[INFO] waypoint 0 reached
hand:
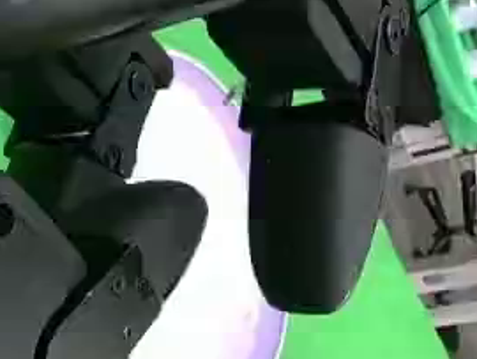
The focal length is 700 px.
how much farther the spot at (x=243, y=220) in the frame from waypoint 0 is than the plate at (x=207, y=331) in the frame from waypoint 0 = 6.9 cm
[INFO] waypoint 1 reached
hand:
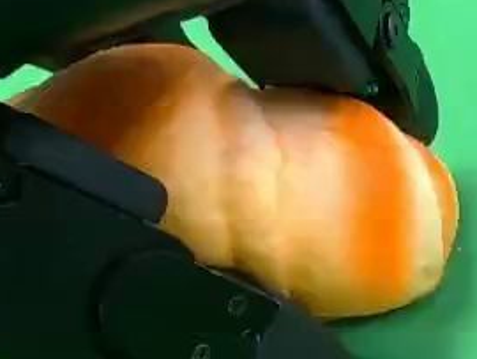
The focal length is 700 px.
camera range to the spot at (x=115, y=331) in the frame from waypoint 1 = 9.2 cm
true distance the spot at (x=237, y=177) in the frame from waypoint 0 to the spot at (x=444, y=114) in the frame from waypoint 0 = 76.4 cm
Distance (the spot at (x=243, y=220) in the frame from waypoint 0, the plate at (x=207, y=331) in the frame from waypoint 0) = 9.2 cm
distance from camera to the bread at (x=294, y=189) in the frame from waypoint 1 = 12.0 cm
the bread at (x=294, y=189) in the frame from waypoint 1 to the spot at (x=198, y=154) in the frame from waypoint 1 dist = 1.7 cm
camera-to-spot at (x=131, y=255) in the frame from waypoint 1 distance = 9.3 cm
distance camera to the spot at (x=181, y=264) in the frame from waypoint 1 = 9.6 cm
